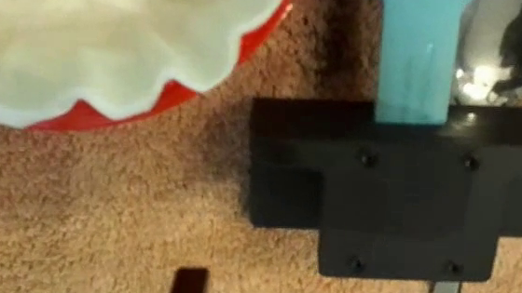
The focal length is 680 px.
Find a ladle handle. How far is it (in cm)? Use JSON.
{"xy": [423, 6], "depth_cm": 19.7}
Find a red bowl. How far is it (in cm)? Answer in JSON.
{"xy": [83, 119], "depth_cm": 16.5}
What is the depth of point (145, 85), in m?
0.153
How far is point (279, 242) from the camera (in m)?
0.261
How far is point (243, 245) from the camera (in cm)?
26.1
